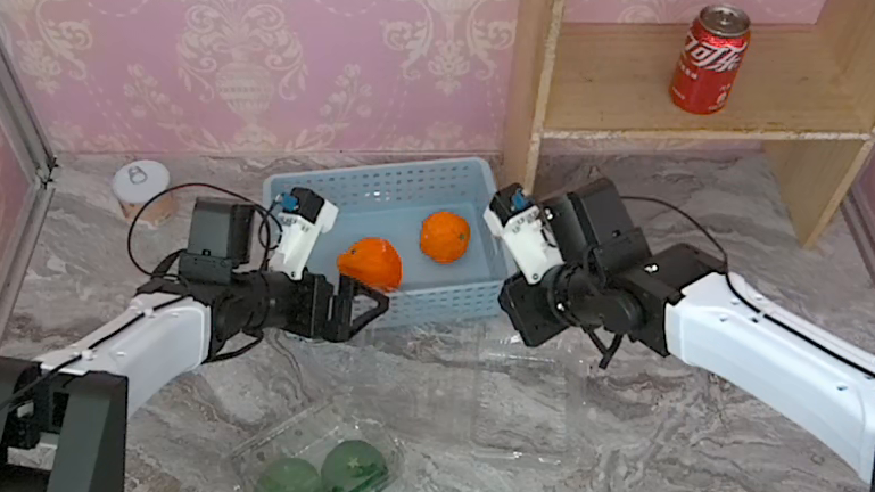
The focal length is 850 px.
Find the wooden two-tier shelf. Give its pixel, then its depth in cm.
(822, 96), 99.8 cm
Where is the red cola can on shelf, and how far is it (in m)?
(703, 83), 0.950 m
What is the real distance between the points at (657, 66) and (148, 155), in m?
0.724
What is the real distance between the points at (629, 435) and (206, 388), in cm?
49.3
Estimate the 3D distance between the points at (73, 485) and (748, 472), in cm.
72.8
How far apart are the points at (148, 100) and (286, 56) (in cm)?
21.6
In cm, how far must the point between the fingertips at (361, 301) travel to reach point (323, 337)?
10.0
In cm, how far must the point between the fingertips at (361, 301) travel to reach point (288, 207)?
14.2
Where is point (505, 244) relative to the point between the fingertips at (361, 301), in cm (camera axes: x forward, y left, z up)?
-11.9, -14.6, 6.4
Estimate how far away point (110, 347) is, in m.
0.582
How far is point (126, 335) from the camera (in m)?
0.608
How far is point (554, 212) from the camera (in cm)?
72.1
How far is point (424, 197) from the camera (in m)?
1.148
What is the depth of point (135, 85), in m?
1.168
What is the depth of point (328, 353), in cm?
102.5
